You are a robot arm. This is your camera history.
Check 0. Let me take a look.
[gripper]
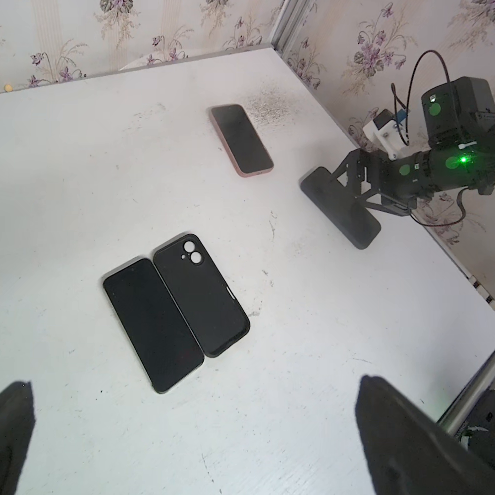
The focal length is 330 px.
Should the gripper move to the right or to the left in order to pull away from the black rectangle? right
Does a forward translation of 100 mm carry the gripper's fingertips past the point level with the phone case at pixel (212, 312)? nope
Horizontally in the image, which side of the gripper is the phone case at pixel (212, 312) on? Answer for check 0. right
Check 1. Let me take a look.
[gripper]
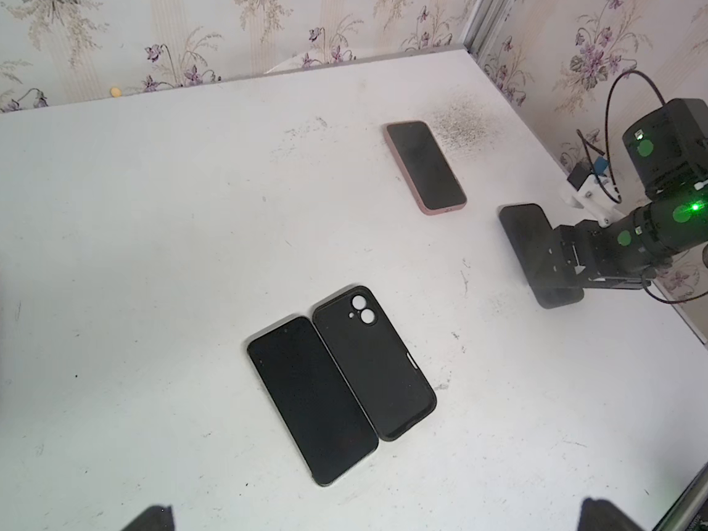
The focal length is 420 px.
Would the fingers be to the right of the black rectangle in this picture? yep
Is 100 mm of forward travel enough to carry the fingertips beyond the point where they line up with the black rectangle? nope
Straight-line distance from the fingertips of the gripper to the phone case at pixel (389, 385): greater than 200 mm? yep
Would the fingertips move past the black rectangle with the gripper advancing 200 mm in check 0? nope
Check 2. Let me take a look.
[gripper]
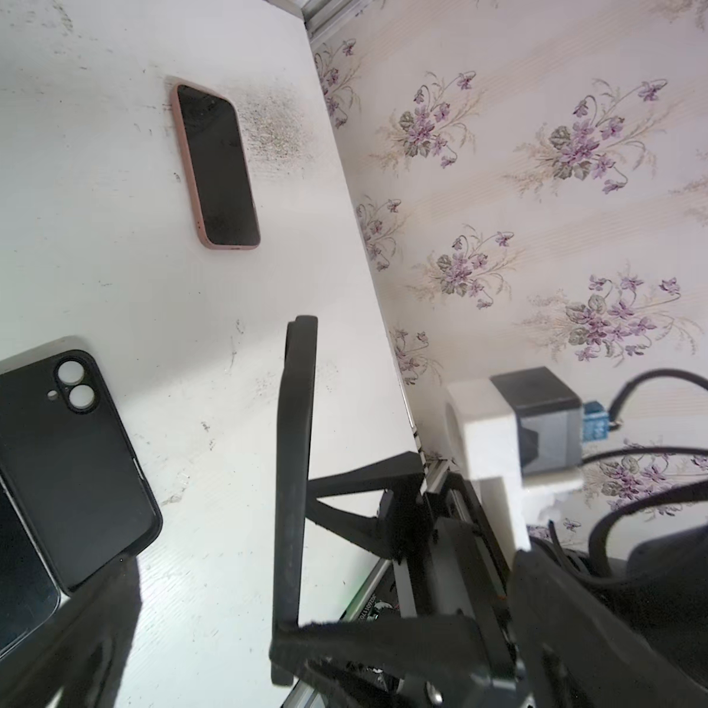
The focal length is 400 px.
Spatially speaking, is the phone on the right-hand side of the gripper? nope
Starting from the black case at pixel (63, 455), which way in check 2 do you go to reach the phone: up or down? up
